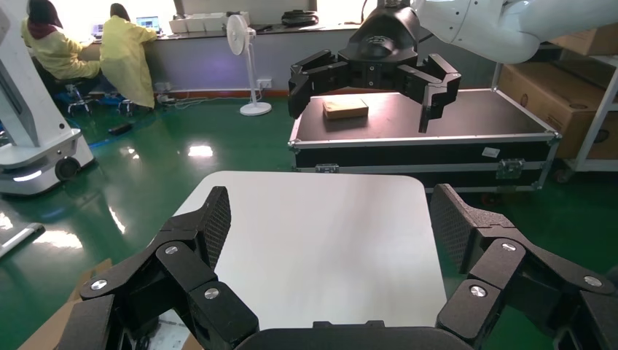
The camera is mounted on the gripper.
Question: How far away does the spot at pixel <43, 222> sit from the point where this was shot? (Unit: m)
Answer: 2.08 m

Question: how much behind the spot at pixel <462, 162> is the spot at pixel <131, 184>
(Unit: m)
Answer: 0.82 m

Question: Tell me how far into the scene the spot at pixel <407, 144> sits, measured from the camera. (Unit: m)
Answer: 1.60 m

